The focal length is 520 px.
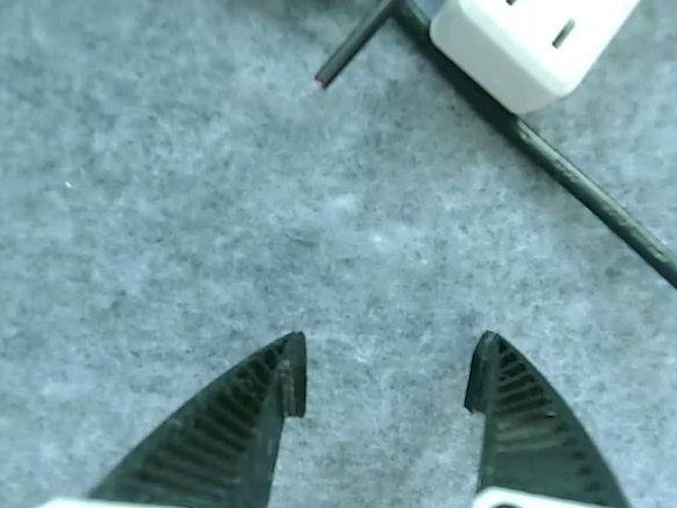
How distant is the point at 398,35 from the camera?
0.145 meters

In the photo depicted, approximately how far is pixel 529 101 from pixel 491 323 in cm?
6.2

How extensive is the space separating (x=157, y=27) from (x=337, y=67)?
0.168ft

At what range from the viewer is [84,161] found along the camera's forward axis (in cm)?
14.7

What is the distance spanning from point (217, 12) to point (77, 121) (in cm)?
4.9

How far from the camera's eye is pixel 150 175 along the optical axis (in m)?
0.148

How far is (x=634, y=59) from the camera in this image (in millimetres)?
147

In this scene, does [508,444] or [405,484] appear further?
[405,484]

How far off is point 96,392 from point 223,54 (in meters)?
0.102

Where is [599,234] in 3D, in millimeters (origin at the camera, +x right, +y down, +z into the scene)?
(76, -6, 150)

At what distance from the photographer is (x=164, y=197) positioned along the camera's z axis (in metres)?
0.148

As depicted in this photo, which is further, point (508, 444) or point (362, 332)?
point (362, 332)

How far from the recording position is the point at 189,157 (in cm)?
14.7

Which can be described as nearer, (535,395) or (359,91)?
(535,395)

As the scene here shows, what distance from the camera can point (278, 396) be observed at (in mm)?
112

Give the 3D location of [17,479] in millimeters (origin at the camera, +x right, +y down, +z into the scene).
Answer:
(-93, 65, 152)

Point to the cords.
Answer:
(593,198)

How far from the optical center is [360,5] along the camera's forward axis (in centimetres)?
14.4
